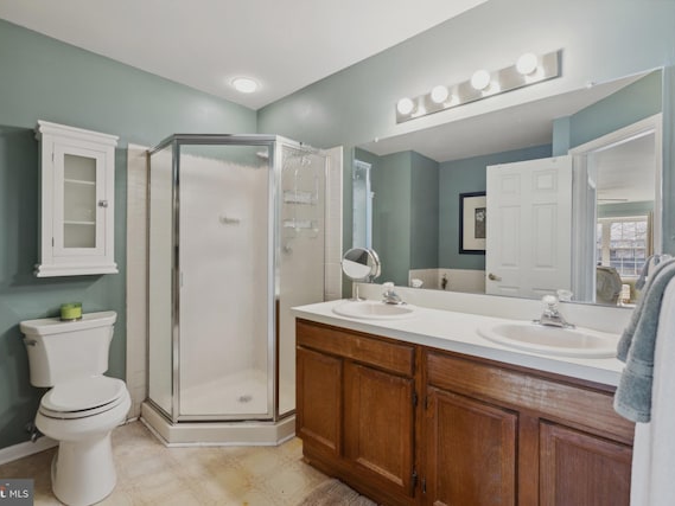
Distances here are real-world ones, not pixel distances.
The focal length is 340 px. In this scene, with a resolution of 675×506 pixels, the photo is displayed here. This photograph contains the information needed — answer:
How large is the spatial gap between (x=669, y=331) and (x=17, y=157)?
279 centimetres

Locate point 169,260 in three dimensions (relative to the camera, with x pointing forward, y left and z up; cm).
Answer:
(224, 112, -5)

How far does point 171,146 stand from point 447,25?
1833 mm

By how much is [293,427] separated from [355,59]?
97.6 inches

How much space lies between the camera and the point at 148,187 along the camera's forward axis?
7.94 ft

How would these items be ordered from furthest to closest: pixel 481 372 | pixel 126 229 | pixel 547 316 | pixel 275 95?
pixel 275 95 → pixel 126 229 → pixel 547 316 → pixel 481 372

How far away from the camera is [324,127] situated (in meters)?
2.54

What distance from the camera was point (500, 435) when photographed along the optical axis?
3.86 ft

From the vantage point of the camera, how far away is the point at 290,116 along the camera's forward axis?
2.79 m

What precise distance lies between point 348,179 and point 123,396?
1850 millimetres

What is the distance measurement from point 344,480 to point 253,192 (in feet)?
6.23

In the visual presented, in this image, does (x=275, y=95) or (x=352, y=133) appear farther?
(x=275, y=95)

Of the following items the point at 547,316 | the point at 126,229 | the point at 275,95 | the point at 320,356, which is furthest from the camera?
the point at 275,95

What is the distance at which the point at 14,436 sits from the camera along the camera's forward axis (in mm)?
1910

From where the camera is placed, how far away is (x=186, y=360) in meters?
2.39

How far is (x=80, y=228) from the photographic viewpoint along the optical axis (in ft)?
6.71

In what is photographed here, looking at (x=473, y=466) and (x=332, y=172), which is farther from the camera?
(x=332, y=172)

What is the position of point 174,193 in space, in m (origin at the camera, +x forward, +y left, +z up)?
(2.22, 1.07, 0.39)

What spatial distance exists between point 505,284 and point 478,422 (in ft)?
2.43

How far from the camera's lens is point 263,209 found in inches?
92.6

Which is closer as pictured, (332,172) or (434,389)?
(434,389)

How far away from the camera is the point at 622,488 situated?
0.97m

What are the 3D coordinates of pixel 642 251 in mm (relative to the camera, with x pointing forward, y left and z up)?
(1354, -1192, 4)
